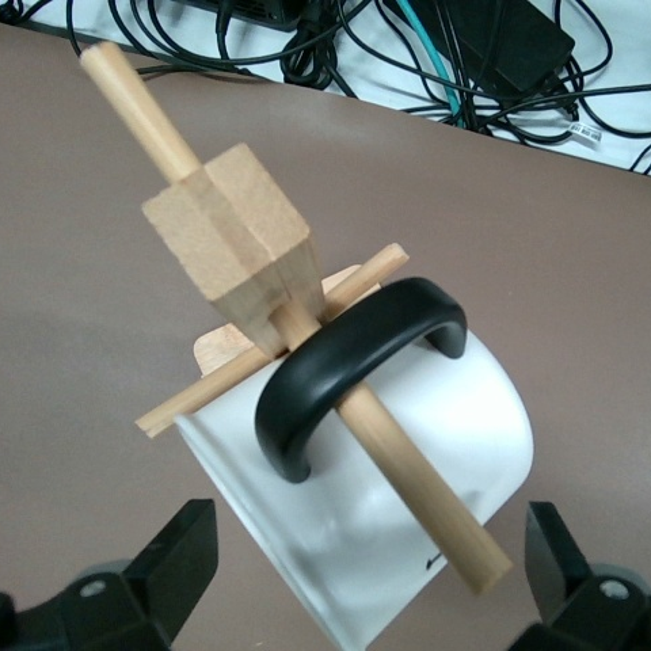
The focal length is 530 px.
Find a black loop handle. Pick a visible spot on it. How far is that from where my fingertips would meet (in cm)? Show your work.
Where the fingertips would meet: at (371, 529), depth ≈ 16.4 cm
Black loop handle: at (410, 308), depth ≈ 12.2 cm
Forward = object depth - fingertip depth = 12.2 - 16.4 = -4.2 cm
Right of the fingertips ≈ 1.2 cm
Down from the fingertips ≈ -6.8 cm
Straight-line distance = √(forward² + right² + down²) = √((-4.2)² + 1.2² + (-6.8)²) = 8.1 cm
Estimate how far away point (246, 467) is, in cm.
13.8
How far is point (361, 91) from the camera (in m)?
0.50
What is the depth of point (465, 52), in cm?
49.2
